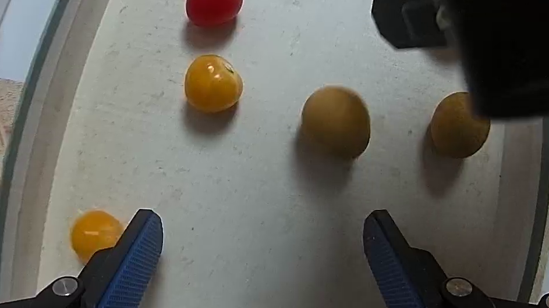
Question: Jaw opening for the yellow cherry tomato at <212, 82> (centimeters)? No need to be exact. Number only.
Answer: 2

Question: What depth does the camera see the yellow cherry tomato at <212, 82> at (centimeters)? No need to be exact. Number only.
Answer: 13

